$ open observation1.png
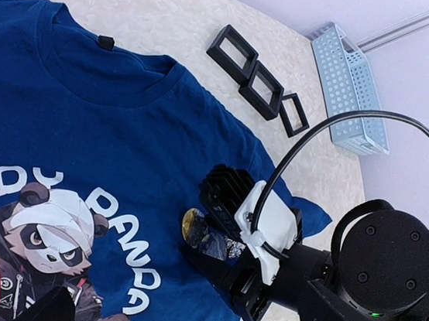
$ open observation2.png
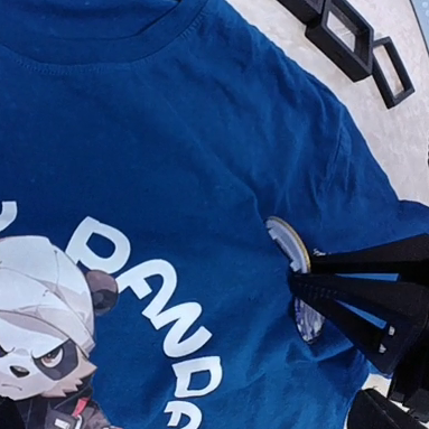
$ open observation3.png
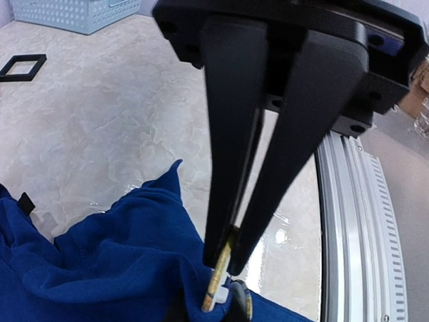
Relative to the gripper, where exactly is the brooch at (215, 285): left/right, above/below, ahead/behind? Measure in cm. right: 0.5 cm, up: 2.3 cm, back: 1.1 cm
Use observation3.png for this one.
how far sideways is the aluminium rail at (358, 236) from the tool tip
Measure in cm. right: 19.5 cm
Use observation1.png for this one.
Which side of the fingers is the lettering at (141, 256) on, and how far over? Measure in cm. left: 3.8 cm
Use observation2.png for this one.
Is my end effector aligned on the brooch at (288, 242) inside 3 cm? no
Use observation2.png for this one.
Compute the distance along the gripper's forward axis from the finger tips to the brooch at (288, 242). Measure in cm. approx. 14.4 cm
